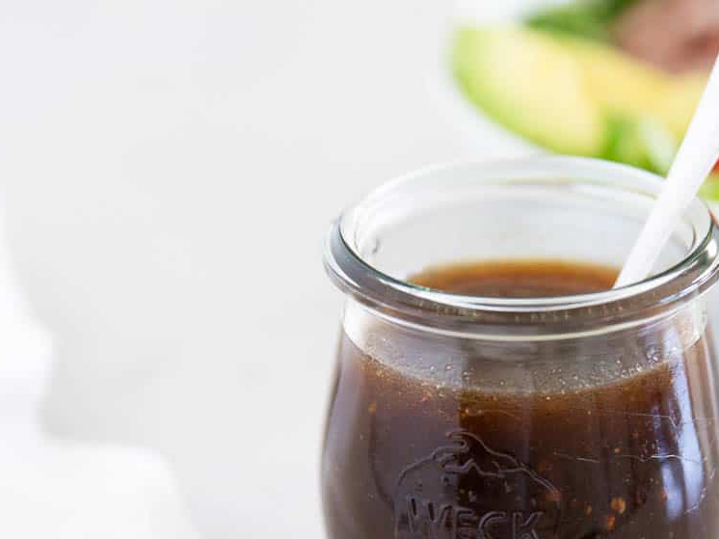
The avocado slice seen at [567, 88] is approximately 1.2 inches in width.
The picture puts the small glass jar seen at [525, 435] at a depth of 14.6 inches.
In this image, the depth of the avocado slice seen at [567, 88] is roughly 24.1 inches.
